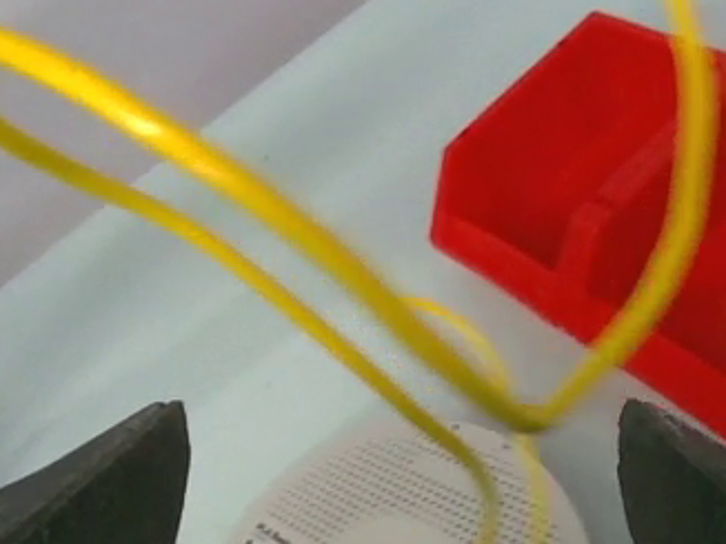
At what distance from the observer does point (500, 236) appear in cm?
57.2

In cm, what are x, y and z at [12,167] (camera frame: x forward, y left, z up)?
(83.3, 32.7, 9.7)

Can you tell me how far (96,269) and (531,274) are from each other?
423mm

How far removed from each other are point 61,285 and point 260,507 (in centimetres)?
40.4

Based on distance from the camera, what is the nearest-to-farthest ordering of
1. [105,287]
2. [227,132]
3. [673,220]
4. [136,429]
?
[136,429], [673,220], [105,287], [227,132]

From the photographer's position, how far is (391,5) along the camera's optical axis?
0.829 m

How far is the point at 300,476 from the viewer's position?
452 mm

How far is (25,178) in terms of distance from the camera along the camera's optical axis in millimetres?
844

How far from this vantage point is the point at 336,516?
1.405 feet

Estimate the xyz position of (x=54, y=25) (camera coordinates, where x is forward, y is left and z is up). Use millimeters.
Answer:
(786, 270, 215)

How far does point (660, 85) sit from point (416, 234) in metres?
0.192

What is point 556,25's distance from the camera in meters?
0.705

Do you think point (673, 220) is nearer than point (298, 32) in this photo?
Yes

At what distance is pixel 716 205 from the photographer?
504 millimetres

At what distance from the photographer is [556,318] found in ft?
1.605

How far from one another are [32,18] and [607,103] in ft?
1.640

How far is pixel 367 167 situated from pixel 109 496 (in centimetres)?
59.6

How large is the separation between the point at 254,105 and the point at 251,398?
33.1 centimetres

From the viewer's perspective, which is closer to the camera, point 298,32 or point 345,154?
point 345,154

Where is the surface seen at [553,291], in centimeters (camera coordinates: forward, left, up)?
(48.6, -10.8, -1.2)

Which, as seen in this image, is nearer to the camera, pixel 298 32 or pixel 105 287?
pixel 105 287

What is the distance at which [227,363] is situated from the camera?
2.054 ft

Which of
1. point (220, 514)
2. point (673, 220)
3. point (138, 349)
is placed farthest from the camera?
point (138, 349)
